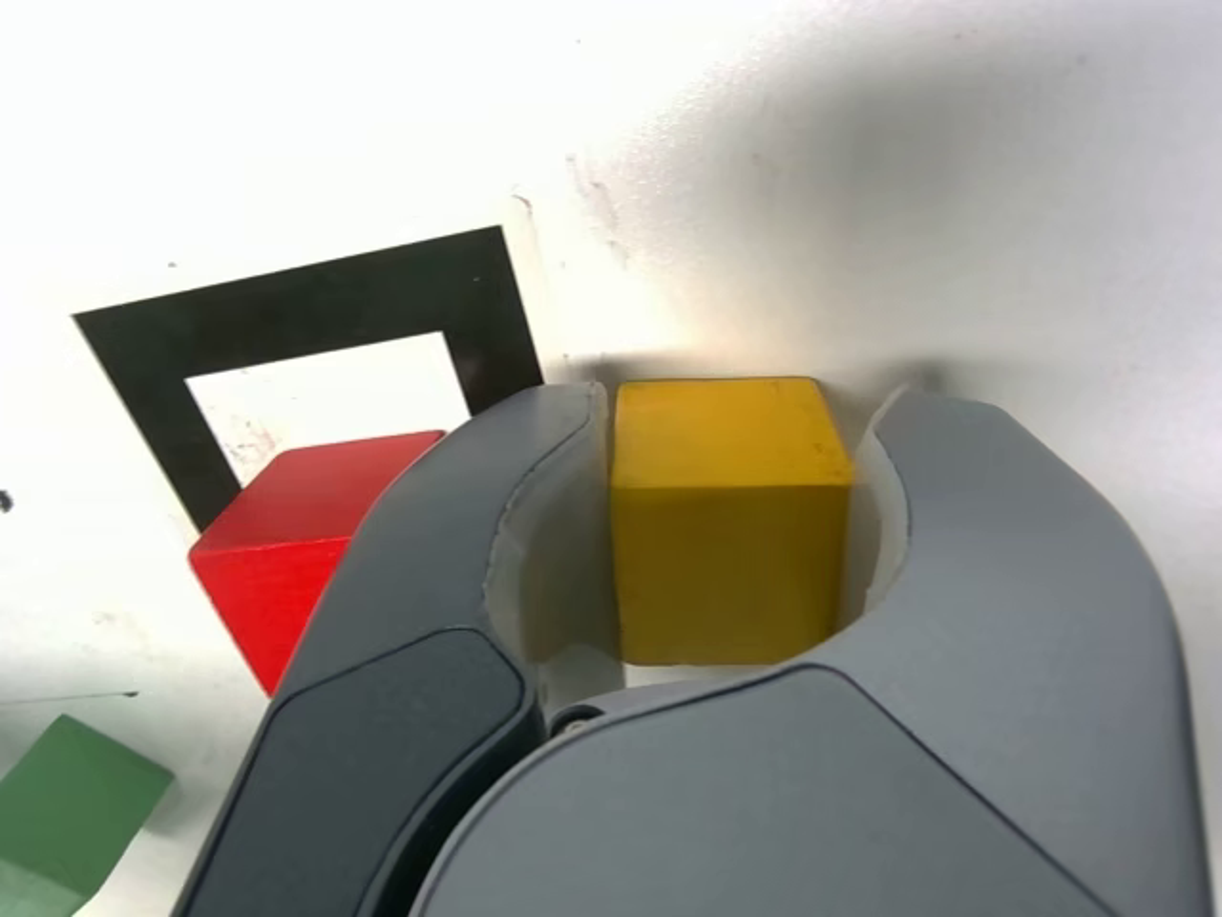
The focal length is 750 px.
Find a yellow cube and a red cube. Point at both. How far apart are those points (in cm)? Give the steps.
Yellow cube: pixel (732, 476), depth ≈ 12.0 cm
Red cube: pixel (264, 562), depth ≈ 13.8 cm
Gap in the image plane ≈ 8.6 cm
Depth gap = 13.8 − 12.0 = 1.8 cm
Total distance = √(gap in the image plane² + depth gap²) = √(8.6² + 1.8²) = 8.8 cm
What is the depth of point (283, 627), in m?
0.146
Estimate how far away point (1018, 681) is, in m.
0.061
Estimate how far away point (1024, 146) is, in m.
0.127
